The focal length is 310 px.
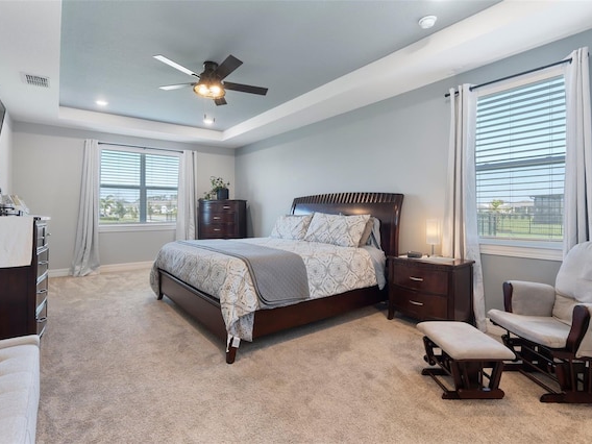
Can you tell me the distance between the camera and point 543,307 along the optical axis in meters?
2.41

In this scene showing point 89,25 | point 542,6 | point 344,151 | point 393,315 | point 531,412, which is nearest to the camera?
point 531,412

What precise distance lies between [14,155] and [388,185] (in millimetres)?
5815

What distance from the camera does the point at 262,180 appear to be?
6.51m

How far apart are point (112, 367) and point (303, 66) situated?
344cm

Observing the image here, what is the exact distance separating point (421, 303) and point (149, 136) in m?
5.59

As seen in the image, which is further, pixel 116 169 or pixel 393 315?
pixel 116 169

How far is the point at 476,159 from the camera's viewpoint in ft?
11.0

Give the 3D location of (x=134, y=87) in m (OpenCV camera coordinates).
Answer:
(-2.13, -1.78, 4.11)

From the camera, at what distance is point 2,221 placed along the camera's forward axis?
222 centimetres

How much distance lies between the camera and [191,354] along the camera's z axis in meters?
2.56

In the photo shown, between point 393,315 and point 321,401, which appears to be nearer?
point 321,401

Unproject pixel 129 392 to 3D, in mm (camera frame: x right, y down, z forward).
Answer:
(-1077, 1102, 2012)

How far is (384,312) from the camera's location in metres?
3.71

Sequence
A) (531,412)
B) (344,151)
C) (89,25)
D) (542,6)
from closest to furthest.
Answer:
(531,412) < (542,6) < (89,25) < (344,151)

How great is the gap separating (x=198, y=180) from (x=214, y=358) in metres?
5.01

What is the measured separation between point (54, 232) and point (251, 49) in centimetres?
469

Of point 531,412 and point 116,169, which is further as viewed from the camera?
point 116,169

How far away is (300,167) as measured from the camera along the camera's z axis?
5.53 metres

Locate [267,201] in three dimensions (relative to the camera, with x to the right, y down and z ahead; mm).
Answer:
(-591, -417, 6396)

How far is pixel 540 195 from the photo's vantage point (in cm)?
292

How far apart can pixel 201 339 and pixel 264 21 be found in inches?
114

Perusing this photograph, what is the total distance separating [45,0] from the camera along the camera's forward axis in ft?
6.73
